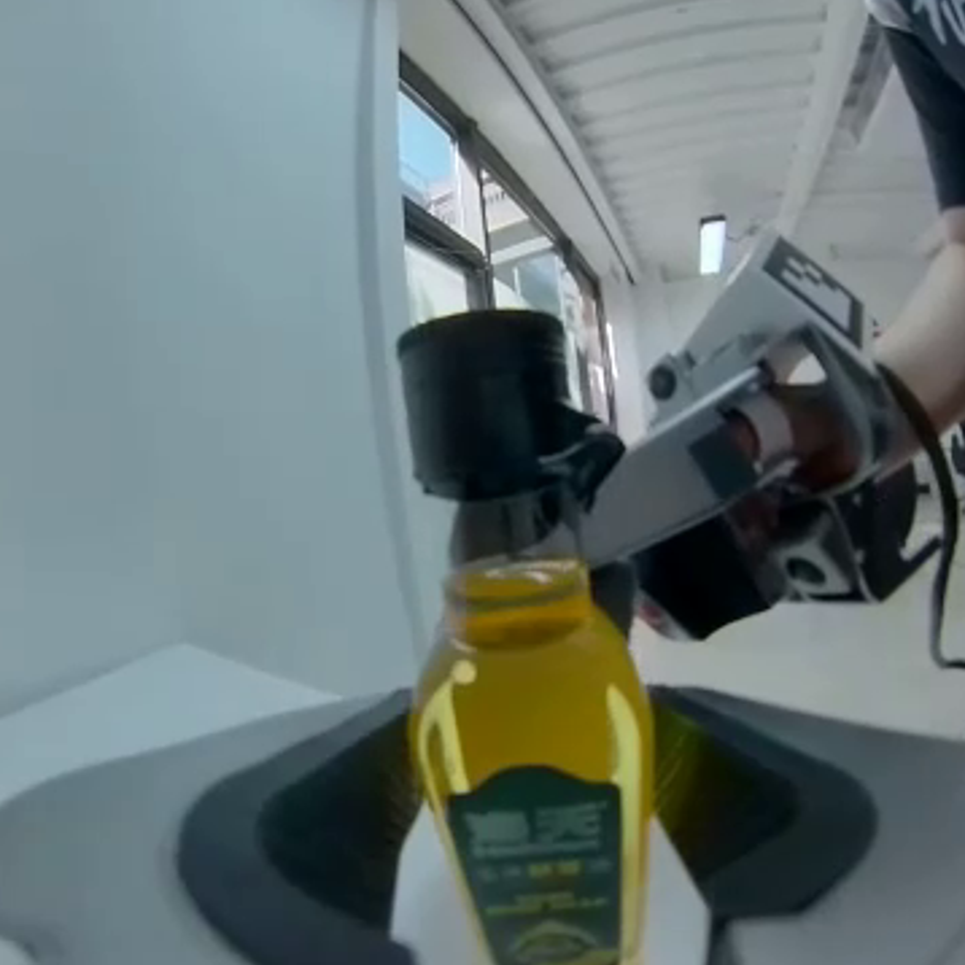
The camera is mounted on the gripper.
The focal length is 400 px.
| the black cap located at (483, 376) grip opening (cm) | 3.4 |
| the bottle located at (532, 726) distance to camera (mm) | 80 |
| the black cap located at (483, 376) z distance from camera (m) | 0.077 |
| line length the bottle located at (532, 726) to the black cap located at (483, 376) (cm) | 7.4 |
